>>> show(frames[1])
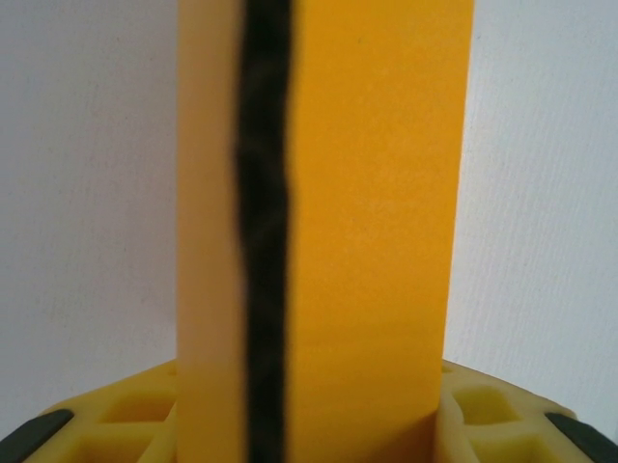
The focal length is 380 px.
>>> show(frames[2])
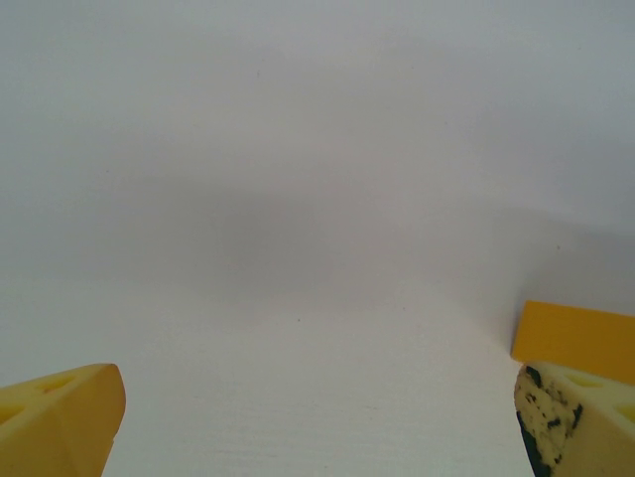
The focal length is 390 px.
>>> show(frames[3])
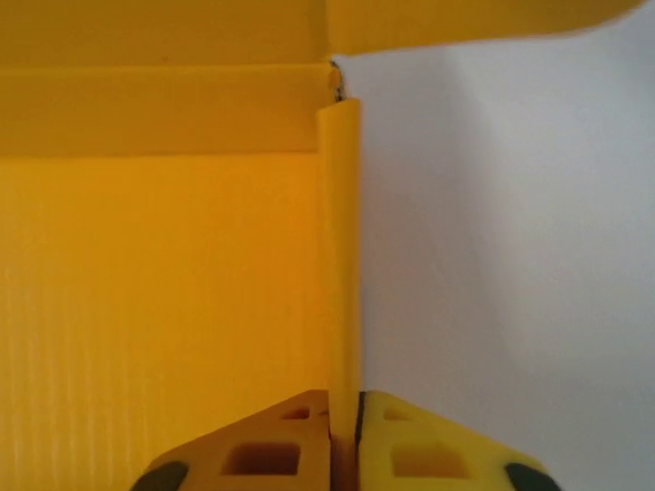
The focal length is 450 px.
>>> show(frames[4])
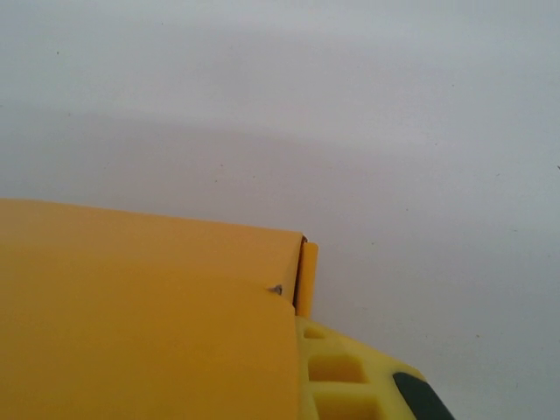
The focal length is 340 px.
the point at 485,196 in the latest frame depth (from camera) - 19.1cm
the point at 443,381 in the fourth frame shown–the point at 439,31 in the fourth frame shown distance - 22.7cm
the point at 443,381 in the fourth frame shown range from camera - 15.7cm
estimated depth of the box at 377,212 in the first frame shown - 5.5cm
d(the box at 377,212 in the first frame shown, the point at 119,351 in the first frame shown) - 13.6cm
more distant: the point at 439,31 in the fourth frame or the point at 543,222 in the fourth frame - the point at 439,31 in the fourth frame
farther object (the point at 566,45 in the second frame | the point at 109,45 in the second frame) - the point at 566,45 in the second frame
